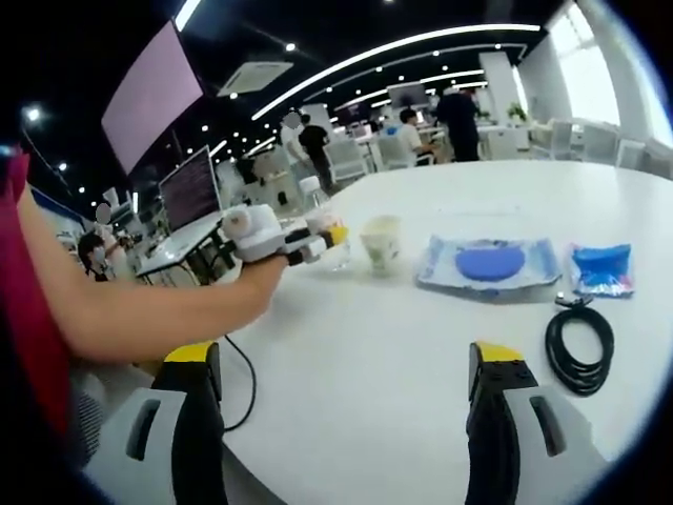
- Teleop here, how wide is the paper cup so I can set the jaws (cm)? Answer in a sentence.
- The paper cup is roughly 5.4 cm across.
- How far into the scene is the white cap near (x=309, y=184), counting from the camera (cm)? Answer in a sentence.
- The image puts the white cap near (x=309, y=184) at a depth of 37.0 cm.
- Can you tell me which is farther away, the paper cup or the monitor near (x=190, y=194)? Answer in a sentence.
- Seen from the camera, of the paper cup and the monitor near (x=190, y=194) the further one is the monitor.
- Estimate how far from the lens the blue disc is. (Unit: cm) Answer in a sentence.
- The blue disc is at a depth of 25.6 cm.
